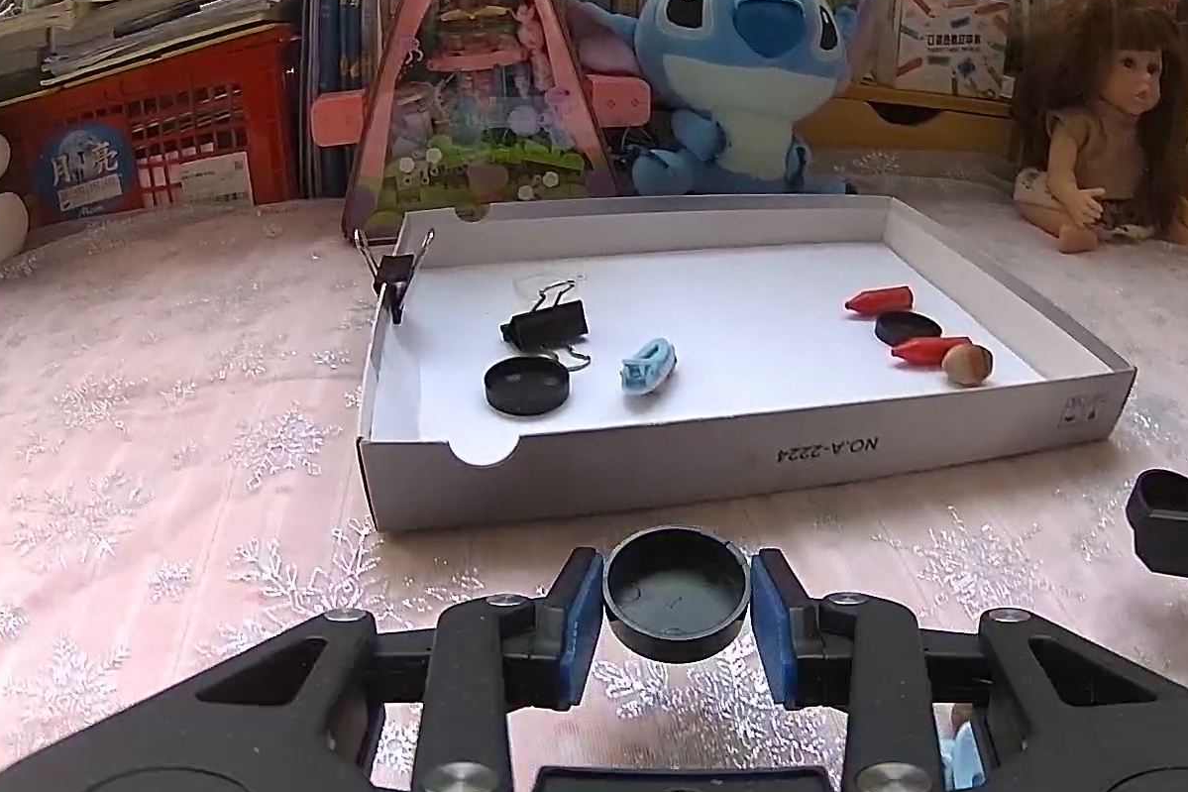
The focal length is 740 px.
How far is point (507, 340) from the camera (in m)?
0.33
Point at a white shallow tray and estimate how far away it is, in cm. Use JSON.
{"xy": [799, 375], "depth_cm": 31.9}
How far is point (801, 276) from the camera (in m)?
0.41
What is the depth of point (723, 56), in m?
0.44
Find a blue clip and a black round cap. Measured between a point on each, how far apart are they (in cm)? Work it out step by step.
Blue clip: at (650, 366), depth ≈ 28.8 cm
Black round cap: at (524, 384), depth ≈ 28.8 cm
Difference in the image plane ≈ 5.0 cm
Depth difference = 28.8 − 28.8 = 0.0 cm
Total distance = √(difference in the image plane² + depth difference²) = √(5.0² + 0.0²) = 5.0 cm
